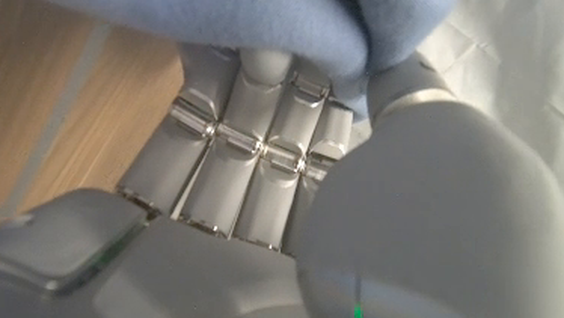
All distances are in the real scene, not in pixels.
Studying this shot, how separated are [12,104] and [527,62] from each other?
53.7 centimetres

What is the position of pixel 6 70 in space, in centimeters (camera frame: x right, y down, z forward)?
(-19.9, -5.9, 23.9)

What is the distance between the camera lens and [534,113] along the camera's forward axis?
413 millimetres

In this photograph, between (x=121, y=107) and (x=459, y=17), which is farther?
(x=459, y=17)

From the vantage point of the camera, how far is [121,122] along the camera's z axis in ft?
1.30

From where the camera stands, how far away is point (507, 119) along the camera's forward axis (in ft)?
1.43

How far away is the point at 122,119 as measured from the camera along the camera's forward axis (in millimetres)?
395

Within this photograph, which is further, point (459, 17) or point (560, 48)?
point (459, 17)

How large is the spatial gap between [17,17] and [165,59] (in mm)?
169

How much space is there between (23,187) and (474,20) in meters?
0.56

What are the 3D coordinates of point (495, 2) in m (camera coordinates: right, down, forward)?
(0.268, -0.182, 0.428)

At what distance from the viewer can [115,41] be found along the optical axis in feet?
1.00

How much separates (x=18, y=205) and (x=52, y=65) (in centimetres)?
16.8

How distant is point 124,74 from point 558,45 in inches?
19.02

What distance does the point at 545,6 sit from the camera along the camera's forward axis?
1.299 ft

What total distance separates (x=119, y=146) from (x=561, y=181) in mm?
542

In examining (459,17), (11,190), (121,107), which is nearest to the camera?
(11,190)

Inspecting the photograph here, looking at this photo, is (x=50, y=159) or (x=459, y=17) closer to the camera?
(x=50, y=159)

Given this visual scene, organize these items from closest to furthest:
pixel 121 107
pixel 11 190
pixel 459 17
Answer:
pixel 11 190 < pixel 121 107 < pixel 459 17

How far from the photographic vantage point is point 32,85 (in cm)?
26.4

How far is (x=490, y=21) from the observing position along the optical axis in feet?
1.42

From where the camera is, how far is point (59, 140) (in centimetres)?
33.2

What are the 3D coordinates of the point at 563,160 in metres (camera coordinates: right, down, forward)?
(0.329, 0.002, 0.398)
